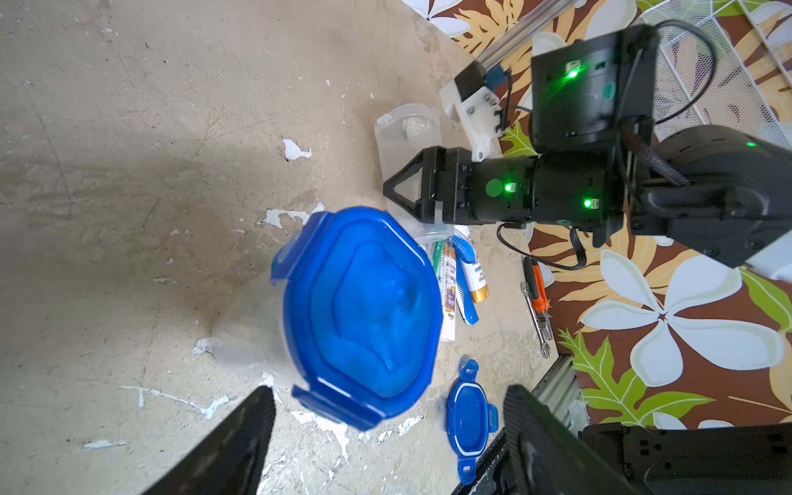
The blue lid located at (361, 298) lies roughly 39 millimetres from the fingertips.
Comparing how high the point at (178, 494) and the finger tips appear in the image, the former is lower.
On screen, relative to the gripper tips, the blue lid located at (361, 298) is higher.
